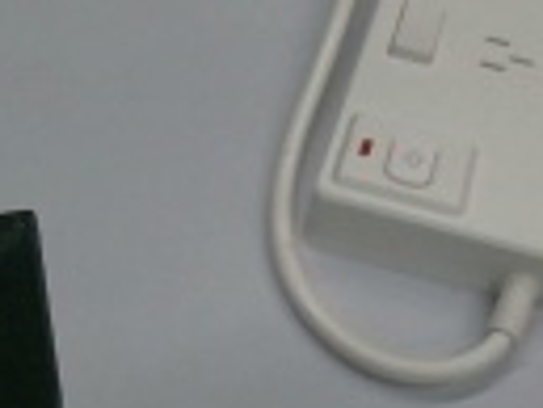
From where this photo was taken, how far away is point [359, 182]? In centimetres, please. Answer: 25.6 centimetres.
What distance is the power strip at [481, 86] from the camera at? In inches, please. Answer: 11.2 inches.
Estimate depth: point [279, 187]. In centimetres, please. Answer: 27.7 centimetres.
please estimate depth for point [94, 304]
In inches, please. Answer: 10.1 inches.
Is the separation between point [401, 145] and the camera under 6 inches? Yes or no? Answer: No.
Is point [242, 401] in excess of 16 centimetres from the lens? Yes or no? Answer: Yes.
